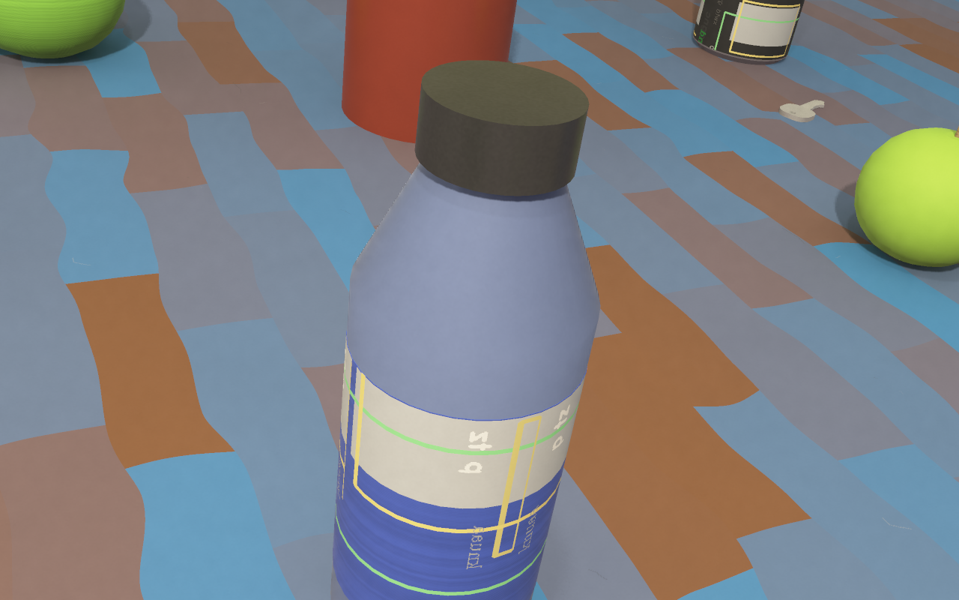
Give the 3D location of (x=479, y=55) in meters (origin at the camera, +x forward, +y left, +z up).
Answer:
(0.453, 0.000, 0.116)

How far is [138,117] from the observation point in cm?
45.4

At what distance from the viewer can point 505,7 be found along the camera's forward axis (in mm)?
451

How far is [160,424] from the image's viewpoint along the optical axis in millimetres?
282

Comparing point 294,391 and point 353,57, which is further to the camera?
point 353,57

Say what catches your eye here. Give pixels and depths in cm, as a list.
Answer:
- bottle (466, 346): 17.0 cm

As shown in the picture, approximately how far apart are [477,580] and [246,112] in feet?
1.086

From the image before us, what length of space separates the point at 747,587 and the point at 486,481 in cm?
10.9

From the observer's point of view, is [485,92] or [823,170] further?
[823,170]

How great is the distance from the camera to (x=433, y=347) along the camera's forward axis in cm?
17.1

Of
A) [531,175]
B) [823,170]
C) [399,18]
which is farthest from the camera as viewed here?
[823,170]

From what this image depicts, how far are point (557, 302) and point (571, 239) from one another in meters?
0.012

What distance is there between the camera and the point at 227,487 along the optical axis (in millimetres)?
265

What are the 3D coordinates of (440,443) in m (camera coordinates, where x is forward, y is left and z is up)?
(0.182, 0.007, -0.027)

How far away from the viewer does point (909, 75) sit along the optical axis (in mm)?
667

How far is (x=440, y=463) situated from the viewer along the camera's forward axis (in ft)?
0.606

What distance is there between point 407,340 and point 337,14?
19.35 inches

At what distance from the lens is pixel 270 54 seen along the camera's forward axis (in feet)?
1.785
